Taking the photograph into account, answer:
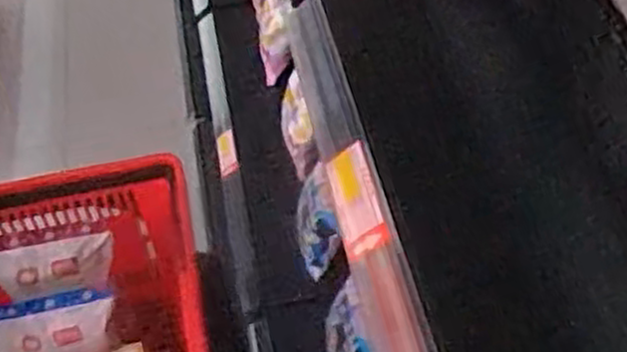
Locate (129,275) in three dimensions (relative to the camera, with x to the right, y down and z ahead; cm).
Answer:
(-25.1, 13.5, 106.6)

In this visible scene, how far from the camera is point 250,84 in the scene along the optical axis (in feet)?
5.342

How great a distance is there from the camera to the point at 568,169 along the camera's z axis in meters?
0.853

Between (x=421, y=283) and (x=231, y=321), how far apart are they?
34.9 cm

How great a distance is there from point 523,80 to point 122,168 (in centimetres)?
47.7

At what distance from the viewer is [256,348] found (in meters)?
1.179

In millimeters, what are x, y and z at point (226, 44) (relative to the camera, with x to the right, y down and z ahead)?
(-180, -273, 1609)

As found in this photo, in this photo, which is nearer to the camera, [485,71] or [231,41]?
[485,71]

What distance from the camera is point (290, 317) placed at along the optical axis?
116.9 centimetres

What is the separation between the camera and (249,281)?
1182 millimetres

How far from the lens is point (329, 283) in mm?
1154

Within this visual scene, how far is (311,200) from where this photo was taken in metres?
1.115

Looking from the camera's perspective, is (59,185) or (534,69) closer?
(534,69)

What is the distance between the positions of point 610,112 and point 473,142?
0.522 ft

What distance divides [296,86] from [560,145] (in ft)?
1.586

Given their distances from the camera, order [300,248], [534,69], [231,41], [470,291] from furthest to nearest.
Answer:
1. [231,41]
2. [300,248]
3. [470,291]
4. [534,69]

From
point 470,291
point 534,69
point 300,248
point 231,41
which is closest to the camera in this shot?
point 534,69

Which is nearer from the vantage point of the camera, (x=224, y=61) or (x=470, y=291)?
(x=470, y=291)

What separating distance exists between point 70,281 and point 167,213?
0.470 ft

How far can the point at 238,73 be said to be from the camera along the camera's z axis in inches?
63.88

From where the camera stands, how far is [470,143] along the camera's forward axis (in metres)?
0.911

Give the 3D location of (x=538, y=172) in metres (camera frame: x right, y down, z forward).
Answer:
(0.249, -0.005, 0.871)

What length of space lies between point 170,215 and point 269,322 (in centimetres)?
26.6
